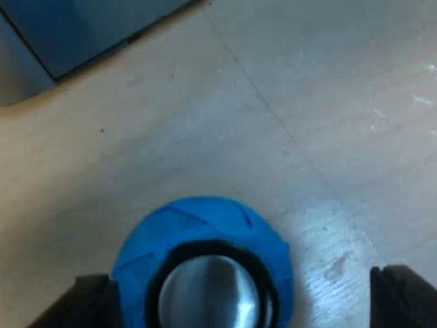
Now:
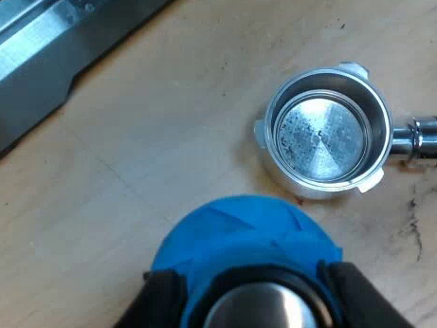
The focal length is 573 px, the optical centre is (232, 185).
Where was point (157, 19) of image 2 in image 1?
out of view
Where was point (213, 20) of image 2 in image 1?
out of view
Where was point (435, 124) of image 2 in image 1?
out of view
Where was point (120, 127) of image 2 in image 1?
[294, 42]
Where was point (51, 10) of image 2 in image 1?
out of view
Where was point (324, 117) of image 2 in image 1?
out of view
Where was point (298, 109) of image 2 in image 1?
out of view
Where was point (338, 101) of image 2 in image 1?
out of view
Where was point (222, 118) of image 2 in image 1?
out of view
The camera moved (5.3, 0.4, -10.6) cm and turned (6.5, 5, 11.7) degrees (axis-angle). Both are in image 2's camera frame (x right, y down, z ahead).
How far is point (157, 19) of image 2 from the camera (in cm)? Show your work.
Match in image 1: out of view, so can't triangulate
Estimated depth ≈ 31.0 cm
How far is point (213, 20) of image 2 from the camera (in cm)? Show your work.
Match in image 1: out of view, so can't triangulate
Estimated depth ≈ 31.4 cm
